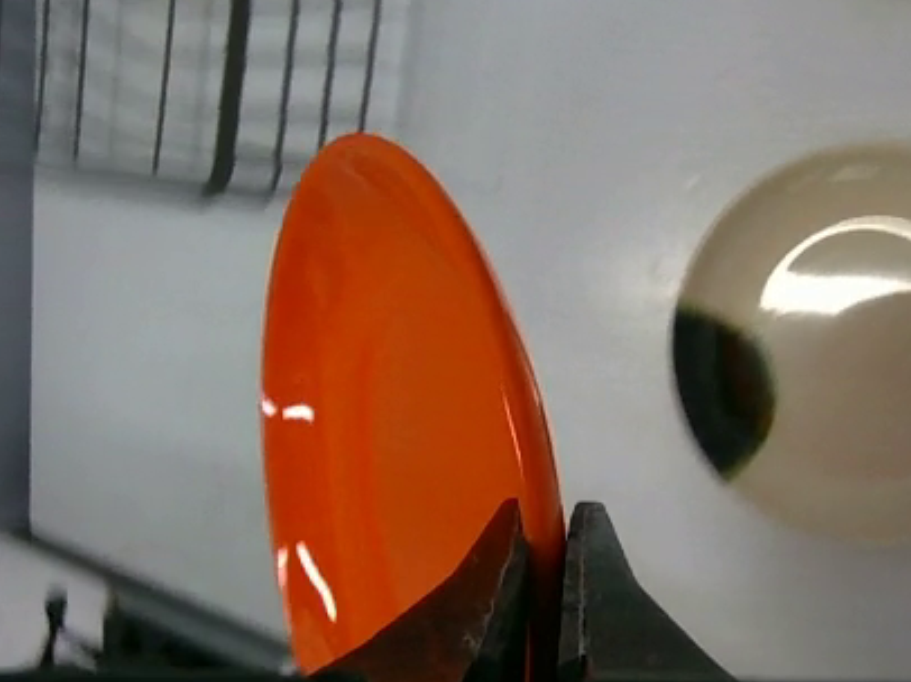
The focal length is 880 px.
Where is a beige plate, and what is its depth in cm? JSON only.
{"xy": [876, 308], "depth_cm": 33.8}
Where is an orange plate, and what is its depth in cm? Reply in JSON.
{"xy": [402, 420], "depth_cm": 19.4}
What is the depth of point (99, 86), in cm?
64.5
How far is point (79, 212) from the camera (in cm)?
67.0
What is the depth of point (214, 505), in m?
0.587
